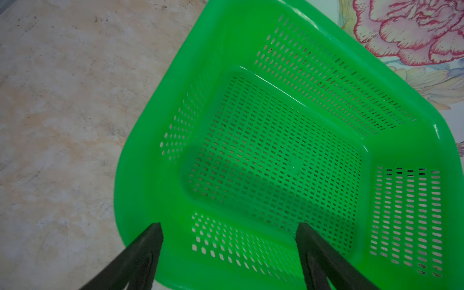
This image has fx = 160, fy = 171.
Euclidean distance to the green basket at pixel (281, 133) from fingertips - 176 mm
